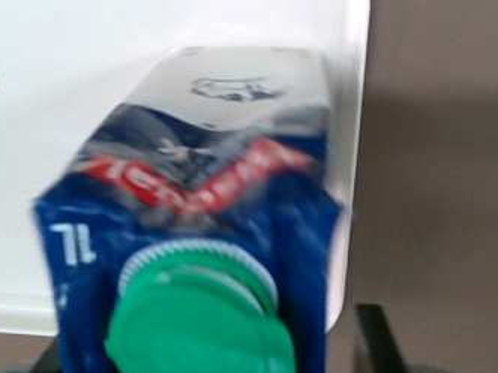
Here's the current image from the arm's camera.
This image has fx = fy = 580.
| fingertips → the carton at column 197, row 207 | 7.6 cm |
